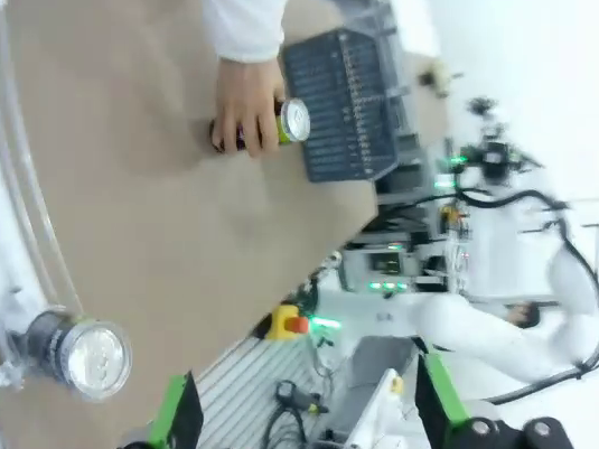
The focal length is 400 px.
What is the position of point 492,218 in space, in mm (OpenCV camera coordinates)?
(1511, -67, 2941)

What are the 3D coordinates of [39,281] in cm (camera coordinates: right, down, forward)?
(-25.4, 5.1, 33.6)

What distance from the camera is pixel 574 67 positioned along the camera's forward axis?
318.6cm

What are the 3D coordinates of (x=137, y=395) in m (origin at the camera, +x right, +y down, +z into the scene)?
(-0.194, 0.200, 0.423)

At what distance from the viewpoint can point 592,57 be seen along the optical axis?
3040mm

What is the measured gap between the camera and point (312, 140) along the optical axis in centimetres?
77.6

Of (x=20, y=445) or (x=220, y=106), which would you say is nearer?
(x=20, y=445)

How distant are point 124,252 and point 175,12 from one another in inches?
13.62

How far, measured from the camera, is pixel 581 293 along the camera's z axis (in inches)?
28.74

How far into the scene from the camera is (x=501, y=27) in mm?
3457

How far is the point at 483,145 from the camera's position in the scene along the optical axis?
857mm

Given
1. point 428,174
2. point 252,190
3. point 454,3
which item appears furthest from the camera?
point 454,3

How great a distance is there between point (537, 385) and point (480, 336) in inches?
7.00

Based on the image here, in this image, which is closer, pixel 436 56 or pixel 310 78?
pixel 310 78

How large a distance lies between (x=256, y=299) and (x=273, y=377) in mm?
348

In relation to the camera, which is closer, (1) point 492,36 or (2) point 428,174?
(2) point 428,174

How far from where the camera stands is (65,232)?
0.369m

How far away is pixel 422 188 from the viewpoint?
2643 millimetres

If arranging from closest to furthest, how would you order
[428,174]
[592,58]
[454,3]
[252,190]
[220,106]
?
[220,106], [252,190], [428,174], [592,58], [454,3]

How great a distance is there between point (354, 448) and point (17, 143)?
41.45 inches

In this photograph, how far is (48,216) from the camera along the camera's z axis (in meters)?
0.353

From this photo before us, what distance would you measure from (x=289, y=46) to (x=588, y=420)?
9.403 feet

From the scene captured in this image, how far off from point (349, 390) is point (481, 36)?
3.834 m
